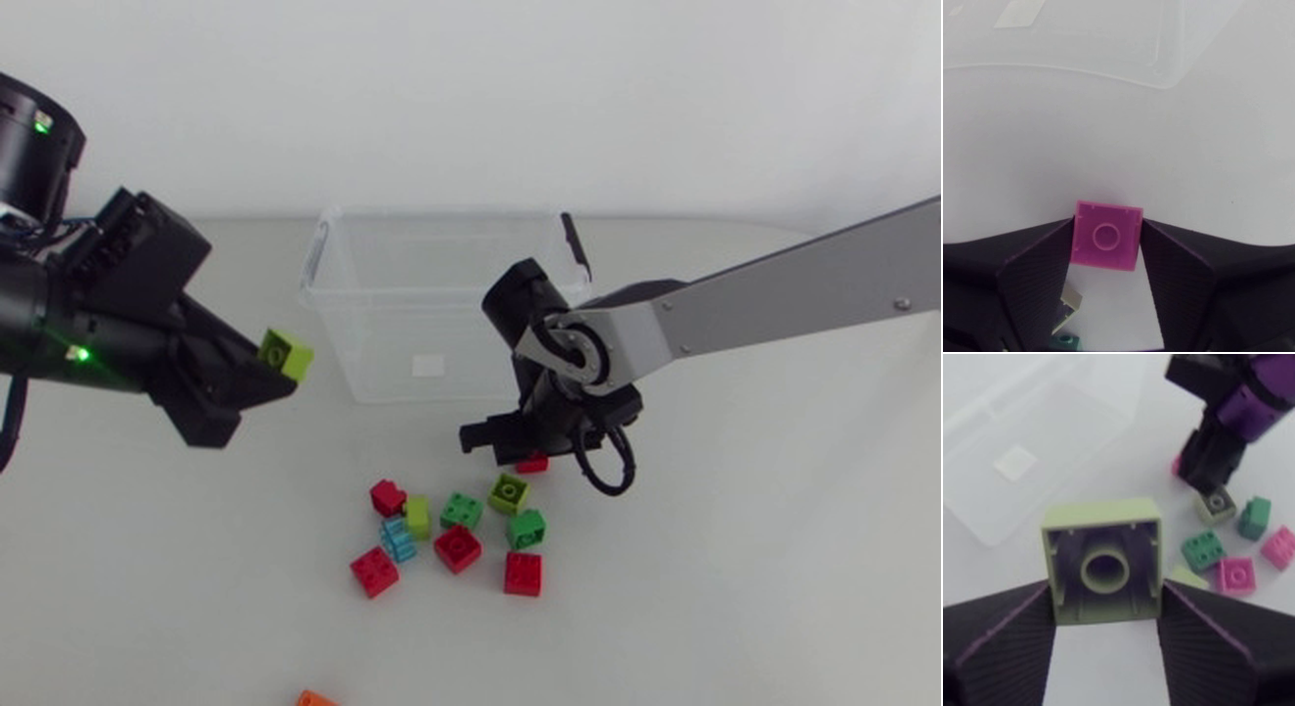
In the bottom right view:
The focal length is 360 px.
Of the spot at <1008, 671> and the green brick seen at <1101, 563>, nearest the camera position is the spot at <1008, 671>.
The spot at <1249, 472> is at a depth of 38 centimeters.
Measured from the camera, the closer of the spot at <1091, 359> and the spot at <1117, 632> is the spot at <1091, 359>.
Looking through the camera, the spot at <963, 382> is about 34 centimeters away.
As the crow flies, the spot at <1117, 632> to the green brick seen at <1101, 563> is 22 centimeters.
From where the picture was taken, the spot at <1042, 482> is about 35 centimeters away.
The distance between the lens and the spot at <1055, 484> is 38 centimeters.
